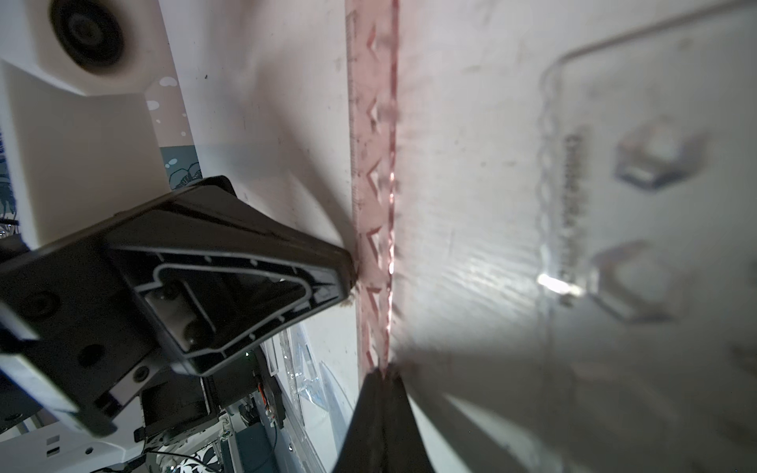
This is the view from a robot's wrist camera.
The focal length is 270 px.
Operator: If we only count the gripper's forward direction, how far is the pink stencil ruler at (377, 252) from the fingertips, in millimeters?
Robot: Around 15 mm.
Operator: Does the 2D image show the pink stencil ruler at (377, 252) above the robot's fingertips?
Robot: Yes.
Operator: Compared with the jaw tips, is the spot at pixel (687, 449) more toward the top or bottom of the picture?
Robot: Bottom.
